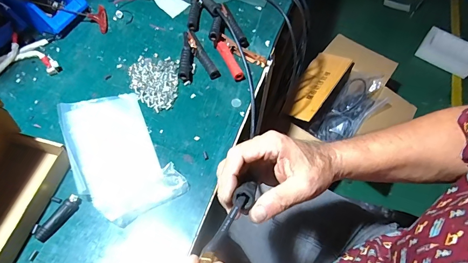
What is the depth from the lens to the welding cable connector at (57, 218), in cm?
50.7
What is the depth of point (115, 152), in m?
0.553
